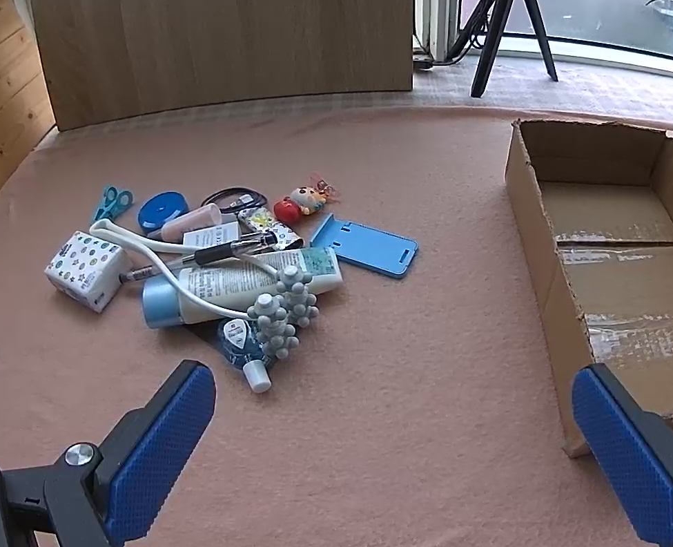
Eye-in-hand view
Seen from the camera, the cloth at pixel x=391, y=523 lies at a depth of 20.4 centimeters.
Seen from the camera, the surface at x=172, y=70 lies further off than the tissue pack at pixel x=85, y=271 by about 18.4 centimeters.
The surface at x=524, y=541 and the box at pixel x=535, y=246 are 19.3 centimeters apart.
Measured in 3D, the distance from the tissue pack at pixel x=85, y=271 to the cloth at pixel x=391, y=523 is 29.1 centimeters.
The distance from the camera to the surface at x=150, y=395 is 26.8 centimeters.
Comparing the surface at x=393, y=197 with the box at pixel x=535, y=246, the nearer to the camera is the box at pixel x=535, y=246.
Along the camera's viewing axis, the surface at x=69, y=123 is 54.9 centimeters out.
